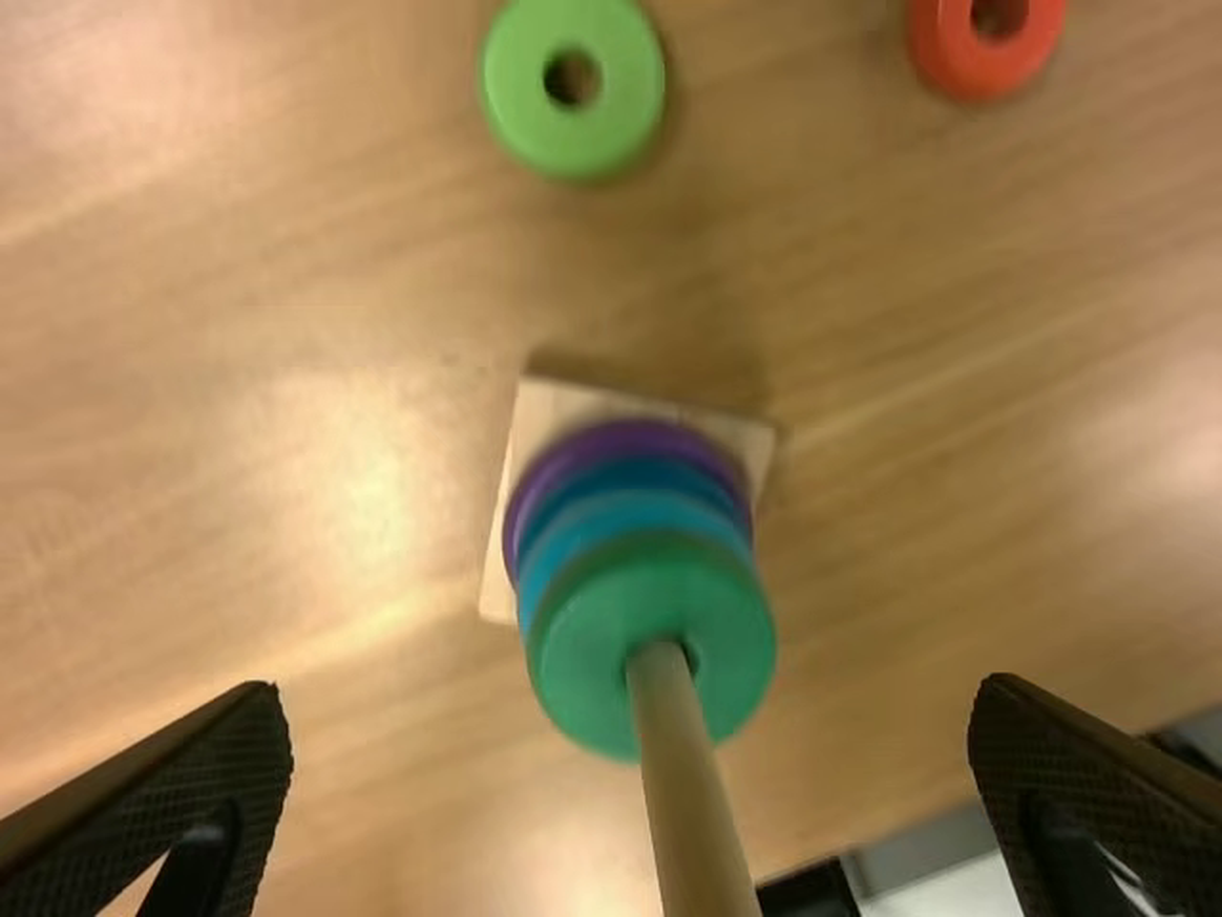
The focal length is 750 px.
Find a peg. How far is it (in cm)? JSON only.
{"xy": [684, 784], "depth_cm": 13.1}
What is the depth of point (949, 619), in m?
0.290
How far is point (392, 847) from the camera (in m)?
0.298
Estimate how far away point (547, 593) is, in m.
0.174
